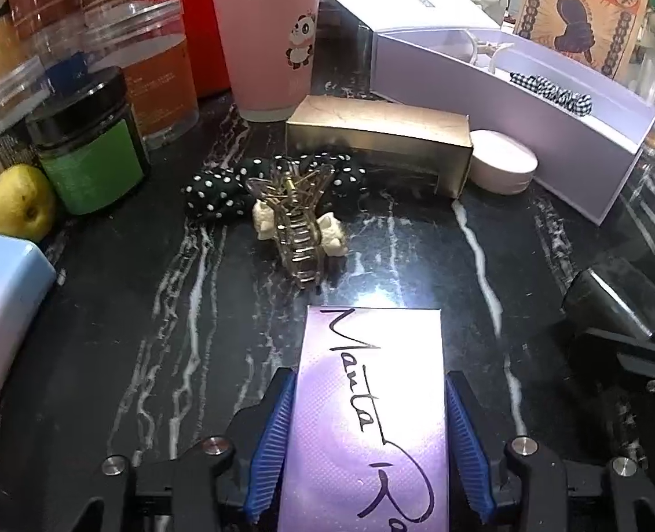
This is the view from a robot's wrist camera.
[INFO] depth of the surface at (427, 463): 9.1 centimeters.
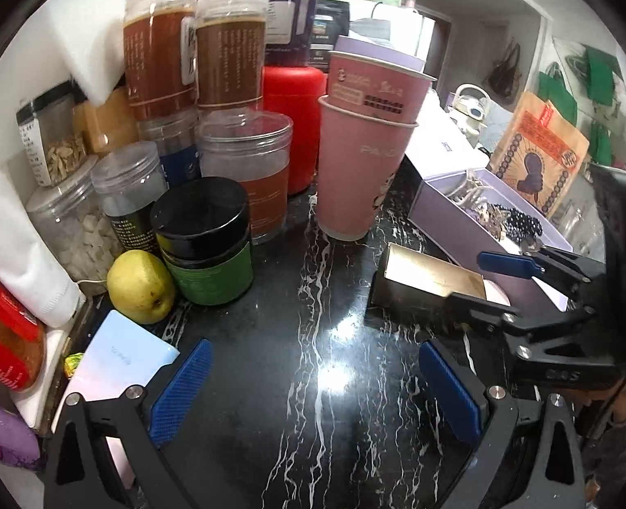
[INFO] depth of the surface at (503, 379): 16.3 centimeters.
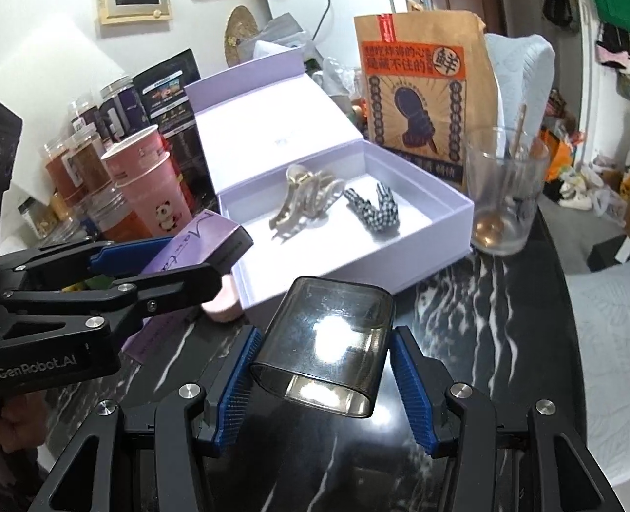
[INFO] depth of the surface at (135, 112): 37.7 centimeters.
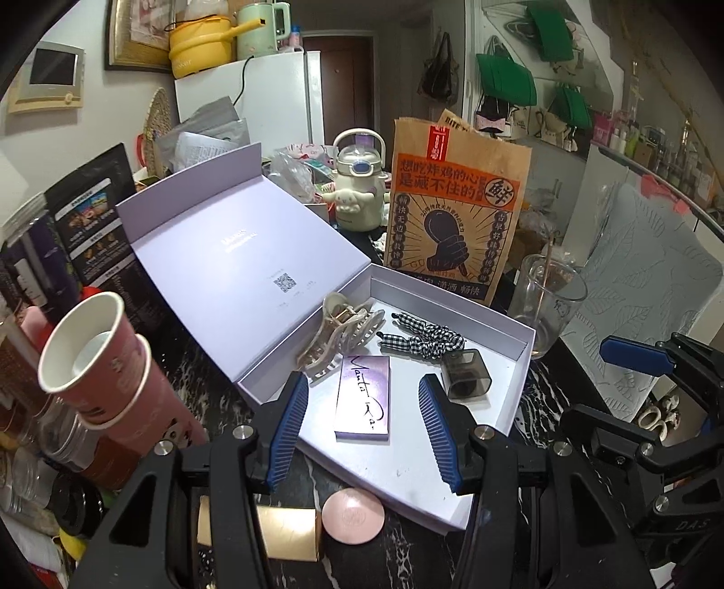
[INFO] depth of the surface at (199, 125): 39.2 centimeters.
